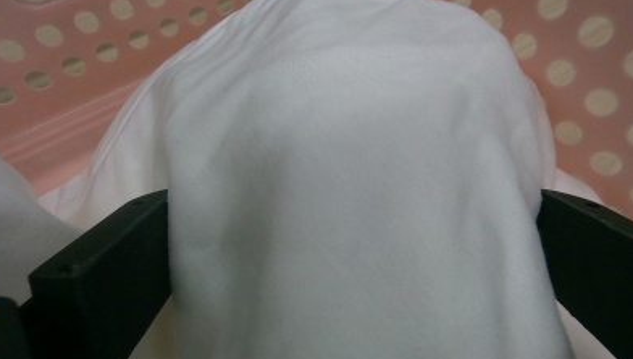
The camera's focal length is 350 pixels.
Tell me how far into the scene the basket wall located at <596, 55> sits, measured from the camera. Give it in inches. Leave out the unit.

4.0

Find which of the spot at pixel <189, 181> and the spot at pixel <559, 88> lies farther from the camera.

spot at pixel <559, 88>

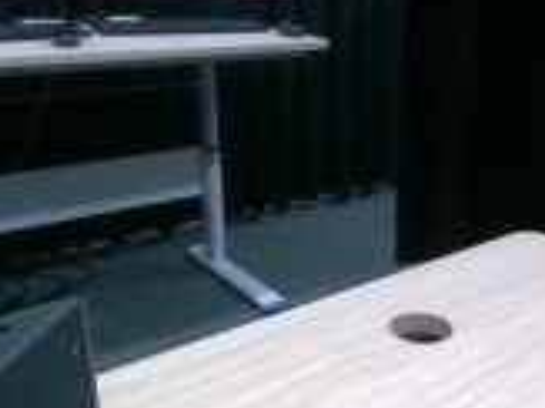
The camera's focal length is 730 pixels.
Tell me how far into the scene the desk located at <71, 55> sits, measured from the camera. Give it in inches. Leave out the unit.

63.1

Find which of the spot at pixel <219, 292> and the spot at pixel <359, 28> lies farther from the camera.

spot at pixel <359, 28>

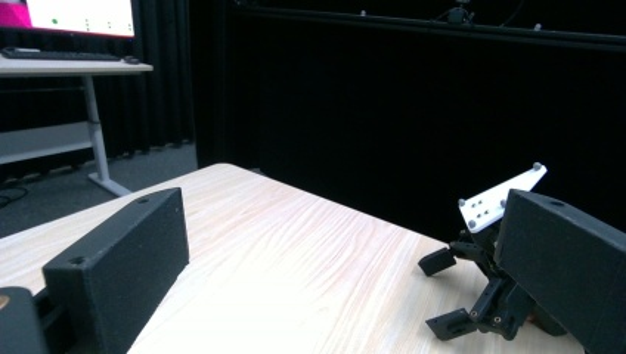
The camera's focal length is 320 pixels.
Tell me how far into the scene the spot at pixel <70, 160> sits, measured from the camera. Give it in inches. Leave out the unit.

83.4

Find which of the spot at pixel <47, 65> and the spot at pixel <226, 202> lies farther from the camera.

spot at pixel <47, 65>

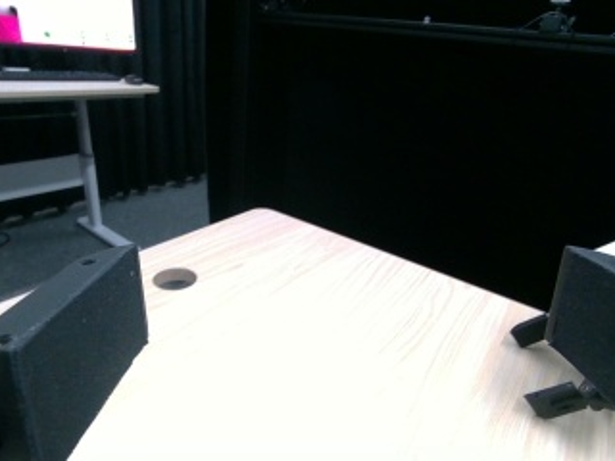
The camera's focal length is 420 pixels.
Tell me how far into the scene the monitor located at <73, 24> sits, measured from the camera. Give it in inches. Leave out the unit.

67.9

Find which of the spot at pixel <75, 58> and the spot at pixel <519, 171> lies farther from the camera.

spot at pixel <75, 58>

